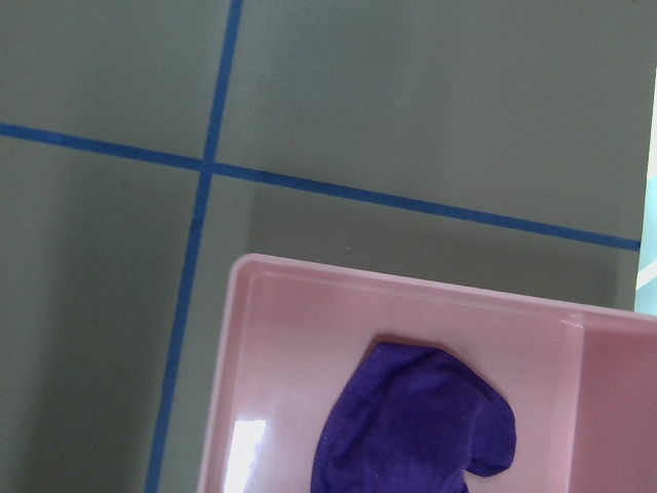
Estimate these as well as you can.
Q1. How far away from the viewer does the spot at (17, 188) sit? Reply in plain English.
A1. From the viewpoint of this photo, the spot at (17, 188) is 14.7 inches away.

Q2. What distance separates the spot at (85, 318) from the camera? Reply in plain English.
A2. Relative to the camera, the spot at (85, 318) sits at a depth of 14.8 inches.

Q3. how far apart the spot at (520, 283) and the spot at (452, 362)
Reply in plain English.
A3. The spot at (520, 283) and the spot at (452, 362) sit about 3.9 inches from each other.

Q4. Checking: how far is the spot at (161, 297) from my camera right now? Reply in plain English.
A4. The distance between the lens and the spot at (161, 297) is 15.2 inches.

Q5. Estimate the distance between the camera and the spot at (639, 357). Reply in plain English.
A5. The camera sees the spot at (639, 357) at a depth of 14.8 inches.

